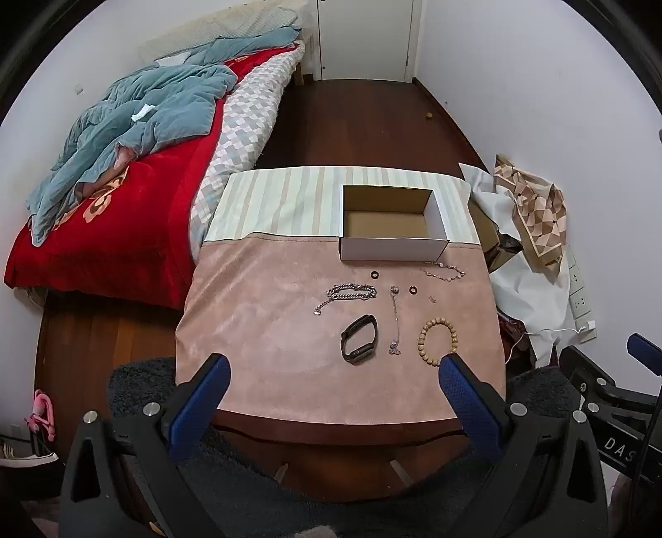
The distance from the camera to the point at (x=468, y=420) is 7.8 cm.
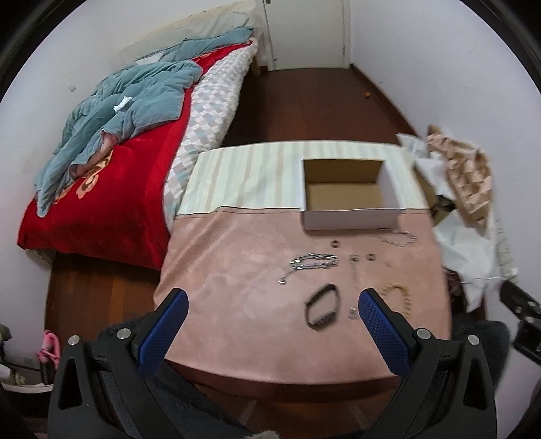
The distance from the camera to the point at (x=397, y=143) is 107.4 cm.
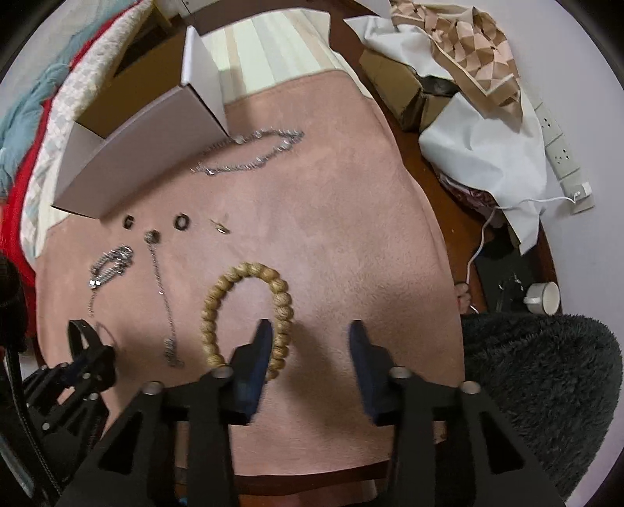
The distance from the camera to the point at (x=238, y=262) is 15.9 cm.
